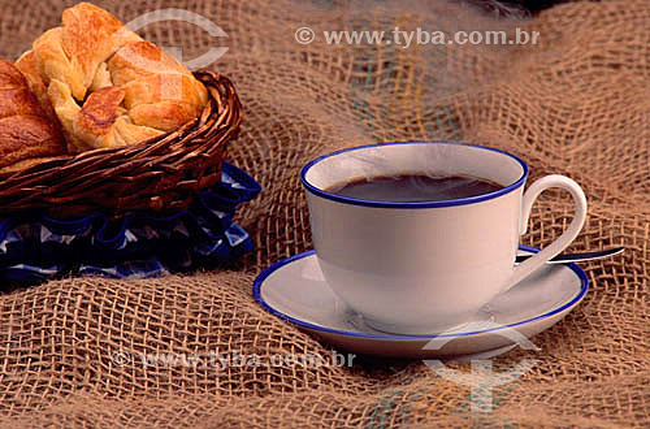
- Judging from the image, how far is the metal spoon at pixel (577, 256) from the white saucer at pixel (459, 342)? Round it.
- Roughly 0.09 m
- how far the surface at (345, 255) from the white coffee cup at pixel (427, 235)
Round it.
- Roughly 0.04 m
- Estimate the distance from the camera to the metal spoon. Round it.
- Roughly 0.60 m
- Can you estimate how far the surface at (131, 43) is from the surface at (60, 144)? Round it.
- Roughly 0.06 m
- Depth reading at the white saucer? Round it.
- Roughly 0.54 m
- Please determine whether the surface at (131, 43) is closer to the camera than the white coffee cup. Yes or no?
- No
